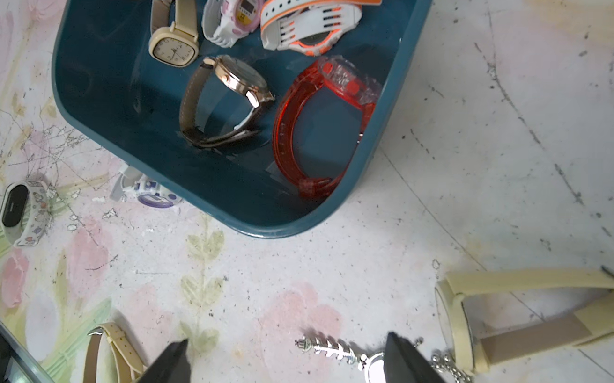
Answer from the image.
(1) How far do you reckon pixel (x=47, y=294) is from the beige square watch at (x=173, y=46)?
A: 0.487 m B: 1.529 m C: 0.275 m D: 0.863 m
Solution: C: 0.275 m
(2) What's the z-distance of the beige square watch at (x=173, y=46) from the camera?
A: 0.125 m B: 0.224 m C: 0.402 m
Solution: B: 0.224 m
(3) What's the z-distance of pixel (x=34, y=32) from the camera?
A: 0.341 m B: 0.168 m C: 0.691 m
Solution: A: 0.341 m
(4) For this photo, is pixel (x=354, y=363) or pixel (x=203, y=43) closer to the camera?
A: pixel (x=354, y=363) B: pixel (x=203, y=43)
Solution: A: pixel (x=354, y=363)
(5) Relative to the camera, is pixel (x=47, y=294) nearer than pixel (x=258, y=5)?
A: No B: Yes
Solution: A: No
